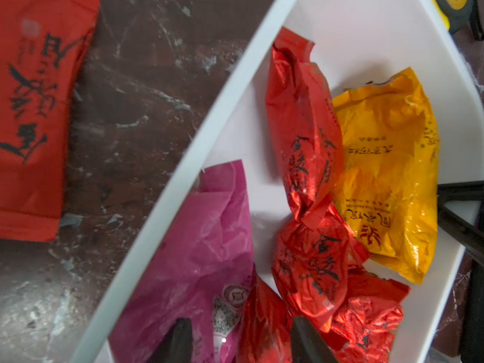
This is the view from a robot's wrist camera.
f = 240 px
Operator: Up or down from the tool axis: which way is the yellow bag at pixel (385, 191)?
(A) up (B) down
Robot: A
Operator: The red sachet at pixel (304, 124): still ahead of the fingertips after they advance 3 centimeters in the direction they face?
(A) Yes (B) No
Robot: A
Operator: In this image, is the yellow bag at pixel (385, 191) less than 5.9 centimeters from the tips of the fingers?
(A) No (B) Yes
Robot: A
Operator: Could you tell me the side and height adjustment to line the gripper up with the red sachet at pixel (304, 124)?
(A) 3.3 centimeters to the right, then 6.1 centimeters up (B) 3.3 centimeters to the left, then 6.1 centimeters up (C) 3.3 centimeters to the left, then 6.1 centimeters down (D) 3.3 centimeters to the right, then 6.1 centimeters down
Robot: A
